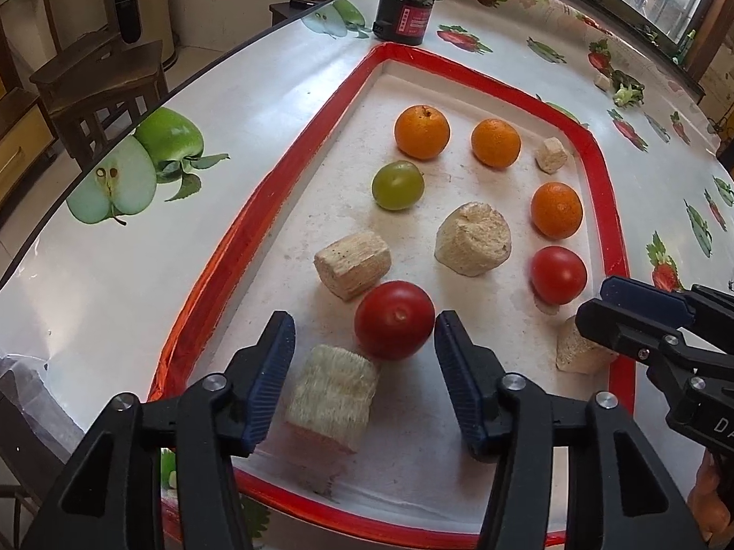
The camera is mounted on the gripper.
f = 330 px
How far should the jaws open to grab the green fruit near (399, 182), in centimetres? about 2.8 cm
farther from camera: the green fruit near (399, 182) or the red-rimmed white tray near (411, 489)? the green fruit
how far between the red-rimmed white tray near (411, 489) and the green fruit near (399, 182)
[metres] about 0.146 m
